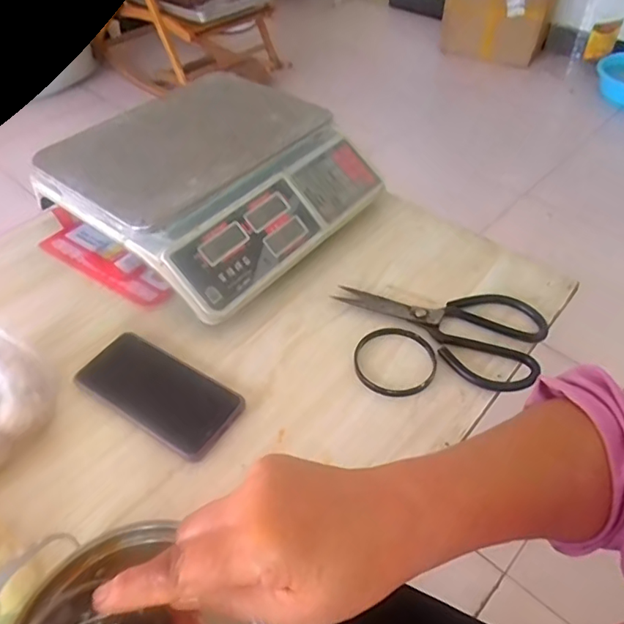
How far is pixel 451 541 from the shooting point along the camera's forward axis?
0.264m

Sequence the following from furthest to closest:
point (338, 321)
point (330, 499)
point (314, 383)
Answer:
1. point (338, 321)
2. point (314, 383)
3. point (330, 499)

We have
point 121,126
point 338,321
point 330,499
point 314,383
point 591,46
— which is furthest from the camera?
point 591,46

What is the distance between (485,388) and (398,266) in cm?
18.9

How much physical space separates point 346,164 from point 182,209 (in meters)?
0.241

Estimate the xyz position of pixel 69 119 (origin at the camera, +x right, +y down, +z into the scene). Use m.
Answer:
(-1.099, -0.874, 2.469)

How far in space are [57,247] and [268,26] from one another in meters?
2.103

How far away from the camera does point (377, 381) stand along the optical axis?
0.538 m

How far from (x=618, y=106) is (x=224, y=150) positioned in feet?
7.124

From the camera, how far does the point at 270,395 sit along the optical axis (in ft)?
1.754

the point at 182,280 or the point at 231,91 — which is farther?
the point at 231,91

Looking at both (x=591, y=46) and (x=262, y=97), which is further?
(x=591, y=46)

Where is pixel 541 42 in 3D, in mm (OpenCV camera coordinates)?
(1042, -1225, 2475)

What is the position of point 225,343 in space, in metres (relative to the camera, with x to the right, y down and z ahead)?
(-0.091, 0.033, 0.579)

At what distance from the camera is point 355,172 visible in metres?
0.711

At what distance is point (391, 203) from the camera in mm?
726

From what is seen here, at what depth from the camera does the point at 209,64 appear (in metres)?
2.668

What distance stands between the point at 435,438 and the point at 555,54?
2.598 metres

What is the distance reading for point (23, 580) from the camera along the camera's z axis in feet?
1.305

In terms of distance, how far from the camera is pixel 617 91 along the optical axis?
7.303ft

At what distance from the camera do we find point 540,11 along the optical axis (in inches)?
92.58

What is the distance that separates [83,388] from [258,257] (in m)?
0.228
